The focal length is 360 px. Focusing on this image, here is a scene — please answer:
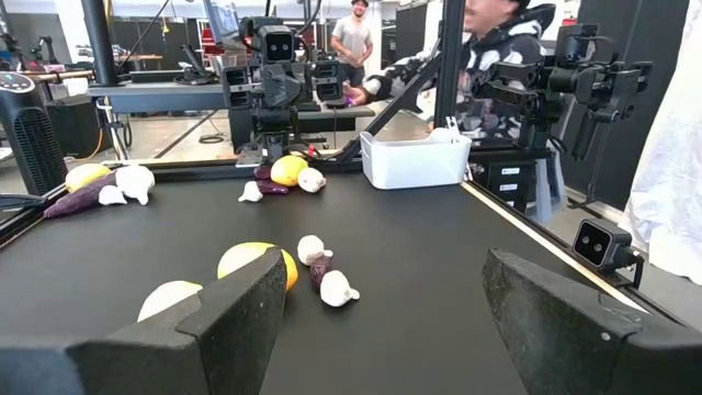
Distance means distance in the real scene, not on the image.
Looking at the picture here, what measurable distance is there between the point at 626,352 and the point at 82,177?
76.4 centimetres

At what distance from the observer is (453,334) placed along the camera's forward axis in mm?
323

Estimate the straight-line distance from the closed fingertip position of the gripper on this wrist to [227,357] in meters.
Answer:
0.06

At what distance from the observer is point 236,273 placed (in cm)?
8.6

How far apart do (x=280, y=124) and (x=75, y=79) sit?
399.5 centimetres

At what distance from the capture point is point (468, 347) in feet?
1.01

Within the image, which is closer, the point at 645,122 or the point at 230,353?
the point at 230,353

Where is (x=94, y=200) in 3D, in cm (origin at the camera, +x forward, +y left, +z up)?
(58.2, 42.9, 0.1)

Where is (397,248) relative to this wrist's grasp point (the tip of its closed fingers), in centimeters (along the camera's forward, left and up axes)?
(35.2, -4.6, -4.3)

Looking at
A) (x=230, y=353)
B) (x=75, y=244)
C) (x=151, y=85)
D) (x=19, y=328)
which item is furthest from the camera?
(x=151, y=85)

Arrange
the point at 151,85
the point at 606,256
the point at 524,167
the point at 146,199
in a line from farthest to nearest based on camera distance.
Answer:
the point at 151,85
the point at 524,167
the point at 146,199
the point at 606,256

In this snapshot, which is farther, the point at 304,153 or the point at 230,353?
the point at 304,153

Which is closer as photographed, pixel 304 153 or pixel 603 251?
pixel 603 251

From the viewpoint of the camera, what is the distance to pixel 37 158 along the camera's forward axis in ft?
4.22

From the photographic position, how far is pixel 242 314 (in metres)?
0.07

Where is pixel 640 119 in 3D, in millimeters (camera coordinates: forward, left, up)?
(2110, -1716, 492)

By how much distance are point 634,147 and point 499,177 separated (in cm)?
194.0

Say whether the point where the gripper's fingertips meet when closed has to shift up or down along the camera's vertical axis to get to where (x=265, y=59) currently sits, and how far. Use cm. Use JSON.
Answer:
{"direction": "up", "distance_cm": 24.6}

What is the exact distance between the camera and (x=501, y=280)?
92 mm

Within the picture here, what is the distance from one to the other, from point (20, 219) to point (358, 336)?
0.53m

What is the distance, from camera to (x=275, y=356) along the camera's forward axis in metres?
0.30

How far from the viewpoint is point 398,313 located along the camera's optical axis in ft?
1.14

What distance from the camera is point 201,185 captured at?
67.0 cm

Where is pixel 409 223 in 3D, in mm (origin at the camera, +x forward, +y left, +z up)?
(530, -82, -33)

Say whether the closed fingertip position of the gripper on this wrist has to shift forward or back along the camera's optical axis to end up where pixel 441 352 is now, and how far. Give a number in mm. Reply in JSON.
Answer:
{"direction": "forward", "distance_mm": 193}

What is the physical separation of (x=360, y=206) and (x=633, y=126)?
2359mm

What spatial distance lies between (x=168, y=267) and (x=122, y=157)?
0.87 m
